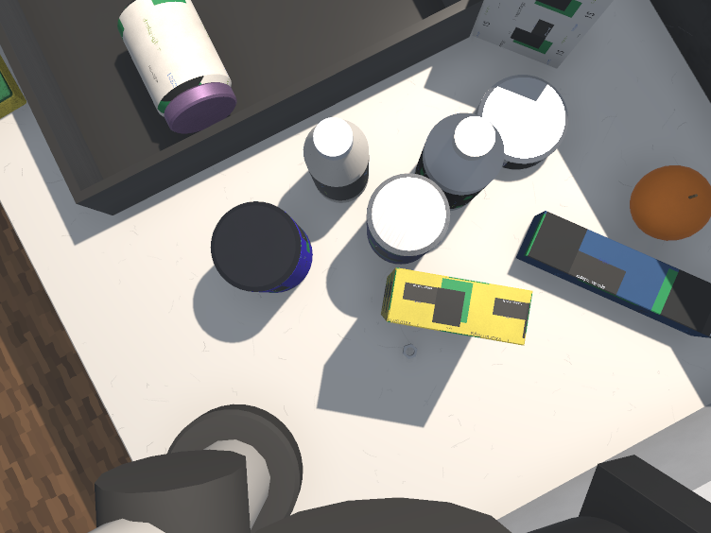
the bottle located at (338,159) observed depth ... 45.6 cm
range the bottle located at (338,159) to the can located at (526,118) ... 20.6 cm
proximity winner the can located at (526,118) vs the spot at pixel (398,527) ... The spot at pixel (398,527)
